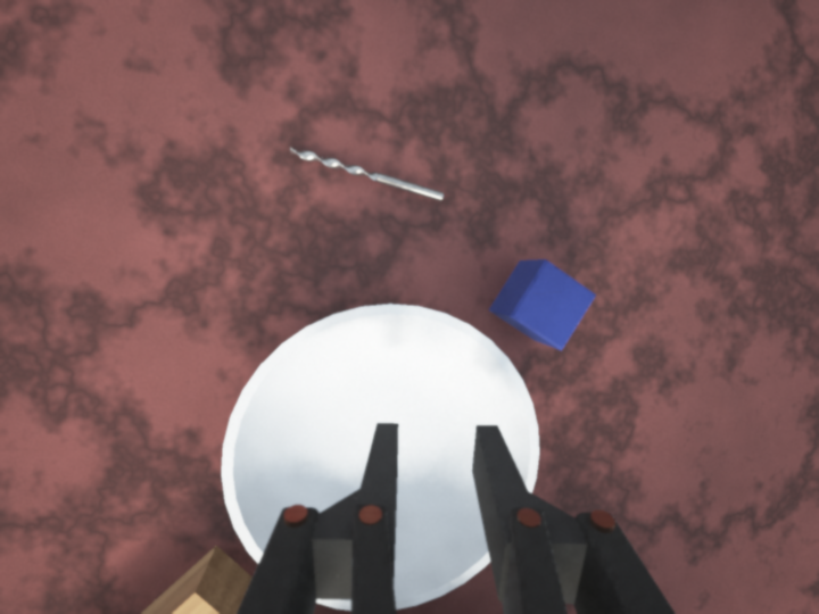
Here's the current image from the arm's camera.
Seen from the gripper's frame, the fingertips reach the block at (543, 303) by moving 4 cm to the right, 3 cm up and 3 cm forward.
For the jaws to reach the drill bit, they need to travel 2 cm to the left, 7 cm up and 5 cm forward.
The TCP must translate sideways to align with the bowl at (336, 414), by 3 cm to the left.
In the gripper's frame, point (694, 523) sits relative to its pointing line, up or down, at 7 cm down.
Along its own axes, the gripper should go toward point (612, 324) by 7 cm to the right and 2 cm up.
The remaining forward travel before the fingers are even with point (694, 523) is 4 cm.
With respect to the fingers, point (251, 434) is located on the left.
